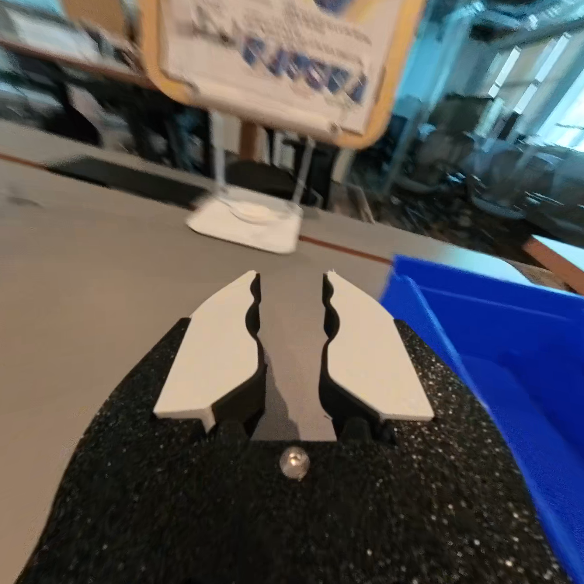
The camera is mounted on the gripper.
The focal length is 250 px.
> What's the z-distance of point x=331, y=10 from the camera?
0.30 meters
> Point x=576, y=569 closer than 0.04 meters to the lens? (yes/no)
No
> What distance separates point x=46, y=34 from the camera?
1.38 meters
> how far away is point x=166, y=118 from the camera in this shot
1.80 meters
